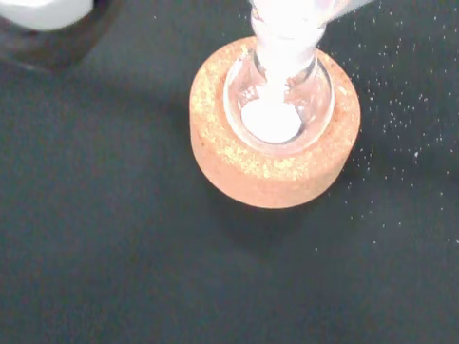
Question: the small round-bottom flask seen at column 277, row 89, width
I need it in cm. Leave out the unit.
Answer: 4.8

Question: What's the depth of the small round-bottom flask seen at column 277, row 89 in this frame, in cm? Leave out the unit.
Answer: 24.5

